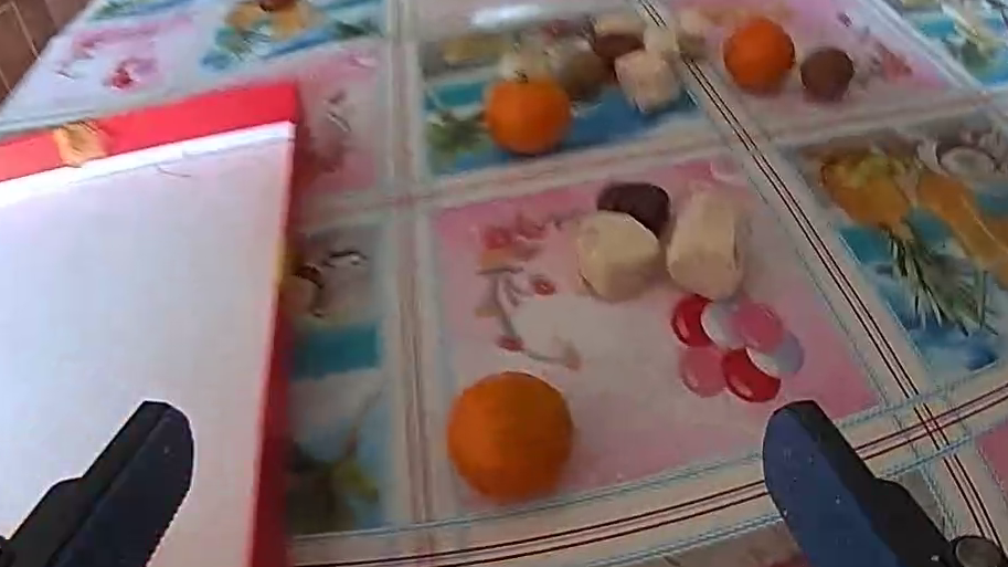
* **the small orange at [510, 427]_width:** 31 millimetres.
* **direct distance the brown round fruit at [828, 73]–the small orange at [510, 427]:** 223 millimetres.
